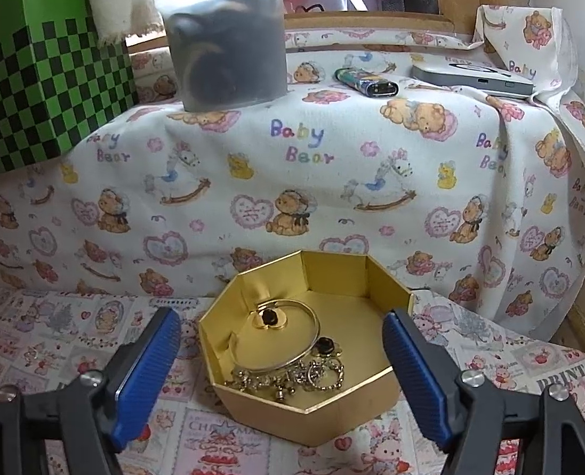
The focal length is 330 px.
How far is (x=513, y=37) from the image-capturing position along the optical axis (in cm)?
19.2

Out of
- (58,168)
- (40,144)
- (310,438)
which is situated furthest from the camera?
(58,168)

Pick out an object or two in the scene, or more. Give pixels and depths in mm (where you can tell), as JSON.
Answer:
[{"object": "lighter", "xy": [370, 82], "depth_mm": 182}, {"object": "gold bangle", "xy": [285, 346]}, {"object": "green checkered box", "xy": [18, 101], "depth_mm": 139}, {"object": "translucent tub", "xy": [226, 42], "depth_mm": 165}, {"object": "gold octagonal box", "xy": [328, 416], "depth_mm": 130}]

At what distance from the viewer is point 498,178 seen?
0.608 feet

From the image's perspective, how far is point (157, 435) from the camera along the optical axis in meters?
0.152

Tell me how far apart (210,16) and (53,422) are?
0.200 m

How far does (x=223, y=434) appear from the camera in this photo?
156mm

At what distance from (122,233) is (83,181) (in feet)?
0.165

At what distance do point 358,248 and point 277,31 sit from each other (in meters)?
0.157

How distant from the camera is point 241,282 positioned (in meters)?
0.220

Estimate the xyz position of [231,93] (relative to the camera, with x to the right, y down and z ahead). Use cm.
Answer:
(-3.7, -8.8, 18.5)

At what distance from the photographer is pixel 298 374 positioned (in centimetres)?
18.0

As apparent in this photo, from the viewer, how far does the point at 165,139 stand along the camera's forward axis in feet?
0.601

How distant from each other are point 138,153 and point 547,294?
365 mm

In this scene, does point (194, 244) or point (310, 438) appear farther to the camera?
point (194, 244)

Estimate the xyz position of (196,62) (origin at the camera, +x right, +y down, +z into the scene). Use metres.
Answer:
(-0.058, -0.107, 0.173)

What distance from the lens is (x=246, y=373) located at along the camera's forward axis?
180mm
